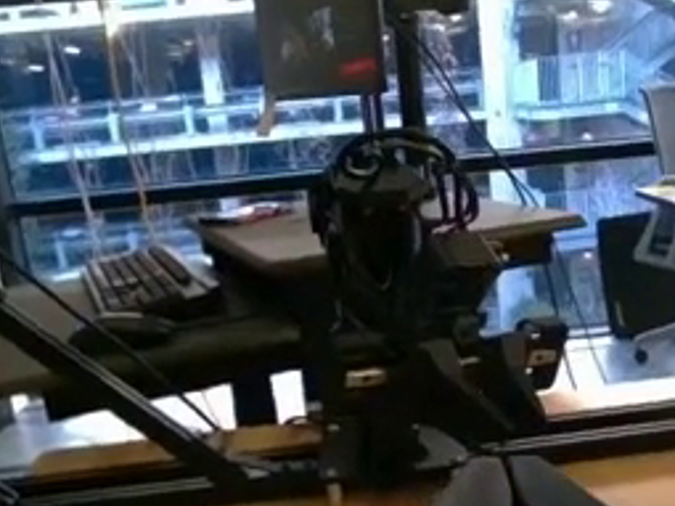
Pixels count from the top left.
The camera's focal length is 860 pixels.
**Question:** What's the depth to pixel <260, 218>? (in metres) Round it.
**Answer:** Approximately 1.37 metres

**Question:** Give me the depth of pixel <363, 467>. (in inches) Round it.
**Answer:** Approximately 28 inches

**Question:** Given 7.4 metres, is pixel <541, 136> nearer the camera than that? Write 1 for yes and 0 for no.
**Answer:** 1

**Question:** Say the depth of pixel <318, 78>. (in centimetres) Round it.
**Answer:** Approximately 127 centimetres

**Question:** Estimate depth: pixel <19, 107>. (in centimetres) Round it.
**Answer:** Approximately 360 centimetres

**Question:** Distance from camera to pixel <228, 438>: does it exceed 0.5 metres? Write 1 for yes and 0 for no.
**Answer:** 1

